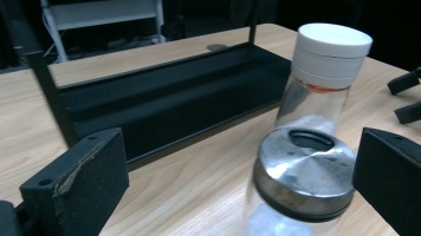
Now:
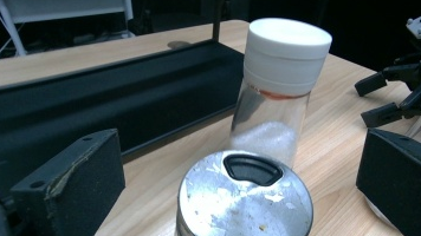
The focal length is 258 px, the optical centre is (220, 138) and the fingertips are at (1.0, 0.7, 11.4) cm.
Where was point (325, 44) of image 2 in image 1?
[366, 44]
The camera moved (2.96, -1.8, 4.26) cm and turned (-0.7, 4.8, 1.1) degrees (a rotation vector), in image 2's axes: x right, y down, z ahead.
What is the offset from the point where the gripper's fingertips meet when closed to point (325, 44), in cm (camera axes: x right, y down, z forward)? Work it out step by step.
Same point in image 1: (366, 44)
Lens distortion: small, but the shift is too small to rely on once the turn is undone
Estimated depth ≈ 18.5 cm
Right of the camera = (x − centre x) × depth / focal length = (325 − 220) × 18.5 / 258 = 7.5 cm
Down from the camera = (y − centre y) × depth / focal length = (44 − 138) × 18.5 / 258 = -6.7 cm
From the fingertips = (right, down, depth) − fingertips = (7.5, -6.7, 18.5) − (1.0, 0.7, 11.4) = (6.5, -7.4, 7.1) cm
Is that point where the fingertips would close? no
